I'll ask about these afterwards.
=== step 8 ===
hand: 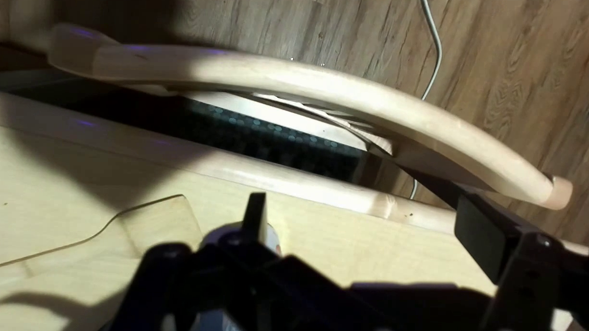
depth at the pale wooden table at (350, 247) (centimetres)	44.3
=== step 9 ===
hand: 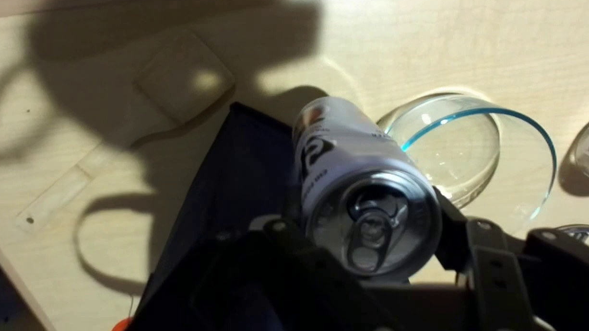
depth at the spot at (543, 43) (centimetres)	32.1
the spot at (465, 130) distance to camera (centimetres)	35.9
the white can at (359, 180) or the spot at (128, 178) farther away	spot at (128, 178)
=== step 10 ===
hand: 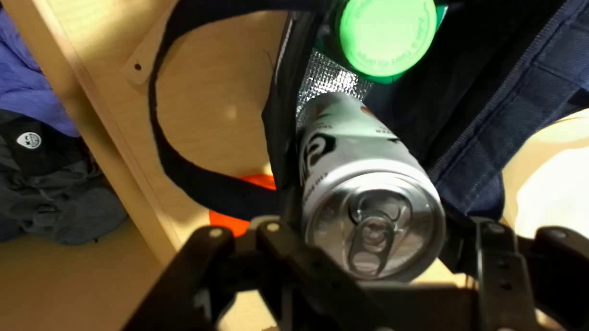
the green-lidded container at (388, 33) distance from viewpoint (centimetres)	21.2
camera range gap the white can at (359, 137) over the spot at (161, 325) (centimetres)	8.3
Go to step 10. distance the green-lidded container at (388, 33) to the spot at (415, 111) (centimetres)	10.7
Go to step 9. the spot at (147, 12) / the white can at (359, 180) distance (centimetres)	25.9
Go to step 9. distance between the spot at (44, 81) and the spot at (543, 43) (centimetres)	45.6
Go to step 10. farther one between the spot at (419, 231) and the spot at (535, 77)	spot at (535, 77)
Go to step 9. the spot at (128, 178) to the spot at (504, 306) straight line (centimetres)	37.2
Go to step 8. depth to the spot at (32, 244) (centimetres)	38.4
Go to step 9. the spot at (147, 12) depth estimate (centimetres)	29.9
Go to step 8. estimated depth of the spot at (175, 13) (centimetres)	103.8
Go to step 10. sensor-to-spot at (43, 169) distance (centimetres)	67.0
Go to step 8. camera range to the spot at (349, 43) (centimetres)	113.6
